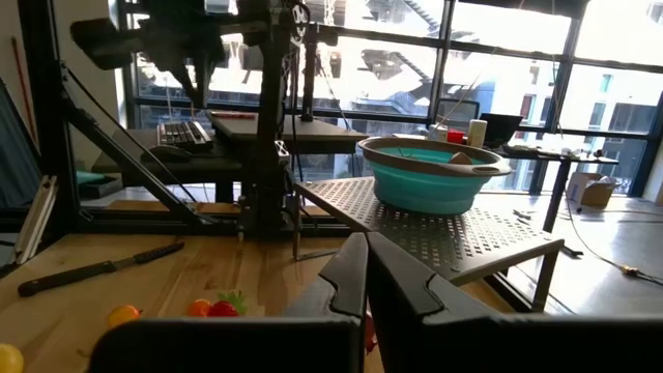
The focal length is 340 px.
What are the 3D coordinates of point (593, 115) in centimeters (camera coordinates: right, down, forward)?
(285.8, -78.6, 372.5)

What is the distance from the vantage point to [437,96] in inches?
136.49

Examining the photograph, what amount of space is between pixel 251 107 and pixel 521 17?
2870 mm

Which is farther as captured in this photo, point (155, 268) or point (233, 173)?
point (233, 173)

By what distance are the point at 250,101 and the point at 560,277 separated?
116.16 inches

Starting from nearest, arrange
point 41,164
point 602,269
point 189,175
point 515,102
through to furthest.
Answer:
1. point 41,164
2. point 189,175
3. point 602,269
4. point 515,102

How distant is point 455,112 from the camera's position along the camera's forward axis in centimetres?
348.6

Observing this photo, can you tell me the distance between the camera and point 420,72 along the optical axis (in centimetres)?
339.6

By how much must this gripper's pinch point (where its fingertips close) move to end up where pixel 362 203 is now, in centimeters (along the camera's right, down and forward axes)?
(2.2, 0.6, 35.7)

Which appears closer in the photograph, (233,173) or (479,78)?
(233,173)

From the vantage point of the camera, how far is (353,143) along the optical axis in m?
1.090

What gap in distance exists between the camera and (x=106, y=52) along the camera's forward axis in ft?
1.069

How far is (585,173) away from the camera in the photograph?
3.651 meters

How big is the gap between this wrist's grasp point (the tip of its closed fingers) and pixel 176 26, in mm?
332

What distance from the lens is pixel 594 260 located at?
2642 millimetres

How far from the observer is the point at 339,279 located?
7.1 centimetres

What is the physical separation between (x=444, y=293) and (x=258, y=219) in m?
0.613

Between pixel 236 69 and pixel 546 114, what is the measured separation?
327.4 centimetres

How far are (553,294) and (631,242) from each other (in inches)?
63.68

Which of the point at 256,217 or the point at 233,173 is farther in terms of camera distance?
the point at 233,173

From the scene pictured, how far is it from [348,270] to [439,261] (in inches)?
10.91

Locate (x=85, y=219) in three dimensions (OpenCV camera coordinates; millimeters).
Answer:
(-459, 61, 602)

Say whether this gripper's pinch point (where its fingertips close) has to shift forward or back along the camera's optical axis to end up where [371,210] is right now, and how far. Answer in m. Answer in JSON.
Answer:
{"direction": "forward", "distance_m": 0.333}

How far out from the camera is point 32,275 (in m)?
0.473

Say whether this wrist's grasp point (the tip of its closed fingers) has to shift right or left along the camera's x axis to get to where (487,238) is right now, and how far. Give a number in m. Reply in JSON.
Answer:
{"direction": "right", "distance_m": 0.164}

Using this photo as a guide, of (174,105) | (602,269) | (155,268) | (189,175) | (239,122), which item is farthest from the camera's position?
(174,105)

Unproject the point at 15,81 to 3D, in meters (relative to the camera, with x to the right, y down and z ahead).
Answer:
(-2.711, -0.872, 2.783)
